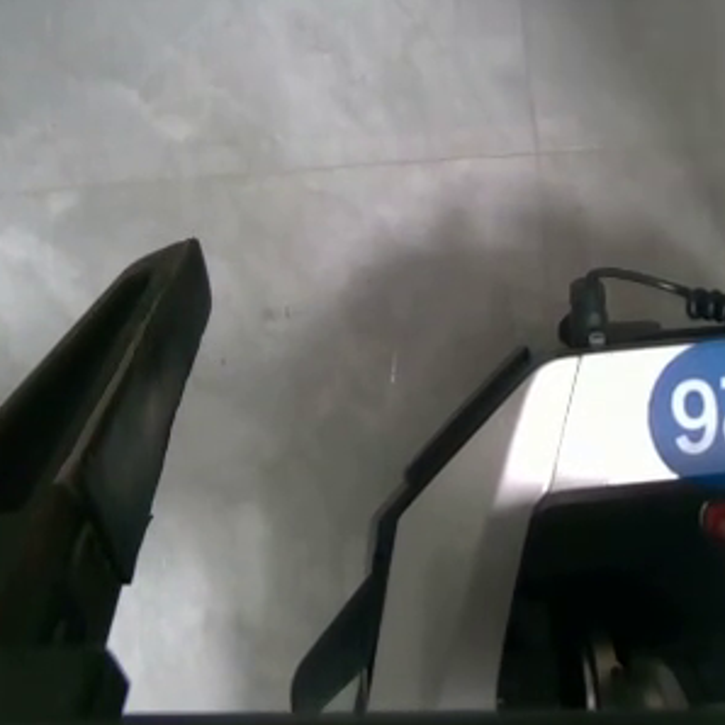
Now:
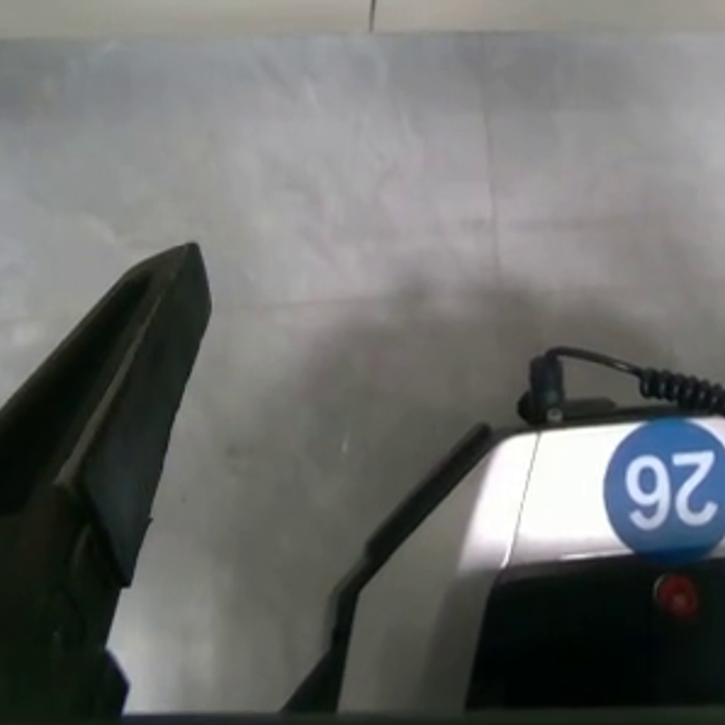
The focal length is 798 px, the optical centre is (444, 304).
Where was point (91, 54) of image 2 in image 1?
out of view
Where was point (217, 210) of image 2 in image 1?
[244, 73]
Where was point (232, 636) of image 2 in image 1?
[277, 496]
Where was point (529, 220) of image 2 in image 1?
[565, 75]
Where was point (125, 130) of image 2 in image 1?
out of view
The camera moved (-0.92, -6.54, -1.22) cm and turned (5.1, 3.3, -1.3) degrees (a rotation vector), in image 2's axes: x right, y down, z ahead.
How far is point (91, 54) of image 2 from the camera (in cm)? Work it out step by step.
Match in image 1: out of view, so can't triangulate
Estimated depth ≈ 74.4 cm
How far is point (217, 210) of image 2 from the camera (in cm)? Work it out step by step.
Match in image 1: (244, 73)
Lens distortion: small
Without the rotation = (244, 73) rotated by (-5.1, -3.3, 1.3) degrees = (204, 140)
Disparity in y = 140 - 210 = -70 px
Pixels from centre = 140 - 304 = -164 px
Depth = (focal length × move down - pixels from centre × move ahead) / disparity = (798 × (-6.54) - (-164) × (-1.22)) / (-70) = (-5218.92 - 200.08) / (-70) = -5419 / (-70) = 77.4 cm
